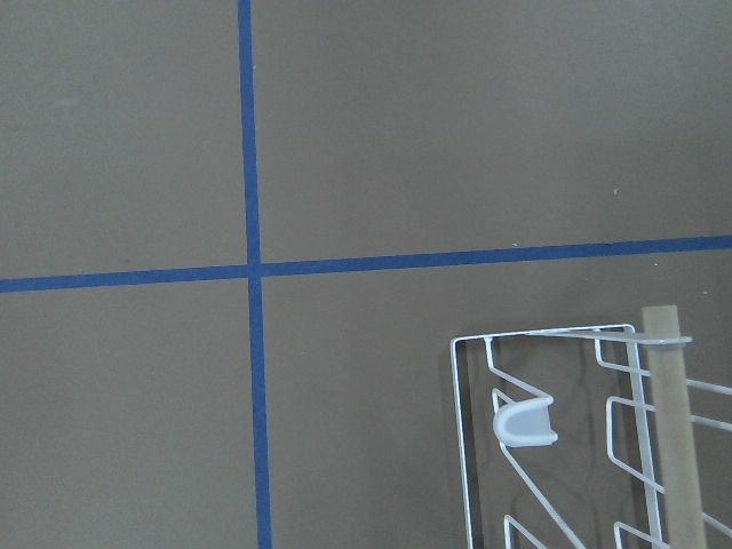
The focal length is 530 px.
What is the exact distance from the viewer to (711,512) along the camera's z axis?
1.248ft

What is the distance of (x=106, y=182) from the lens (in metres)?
0.419

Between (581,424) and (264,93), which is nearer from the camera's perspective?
(581,424)

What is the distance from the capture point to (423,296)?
0.402m

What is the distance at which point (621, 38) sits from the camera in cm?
41.8

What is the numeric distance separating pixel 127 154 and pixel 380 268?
0.720 feet

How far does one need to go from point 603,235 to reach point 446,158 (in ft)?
0.435

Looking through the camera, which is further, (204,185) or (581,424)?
(204,185)

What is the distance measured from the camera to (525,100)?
0.416 meters

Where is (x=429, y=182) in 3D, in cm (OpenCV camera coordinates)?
(4.9, -7.3, 41.1)

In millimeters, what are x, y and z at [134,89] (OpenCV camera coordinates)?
(-186, -150, 425)

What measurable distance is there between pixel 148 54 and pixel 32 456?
32.6 centimetres

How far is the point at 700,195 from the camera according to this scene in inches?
15.92

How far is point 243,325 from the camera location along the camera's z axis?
405 mm

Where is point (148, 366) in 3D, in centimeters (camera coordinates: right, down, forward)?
(-16.6, 6.8, 40.4)

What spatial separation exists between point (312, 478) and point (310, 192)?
0.215m

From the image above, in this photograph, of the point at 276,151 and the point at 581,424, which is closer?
the point at 581,424

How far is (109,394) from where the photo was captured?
402 millimetres

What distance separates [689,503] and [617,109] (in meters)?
0.305

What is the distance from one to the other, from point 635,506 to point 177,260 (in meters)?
0.384

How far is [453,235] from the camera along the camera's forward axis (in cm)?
40.7
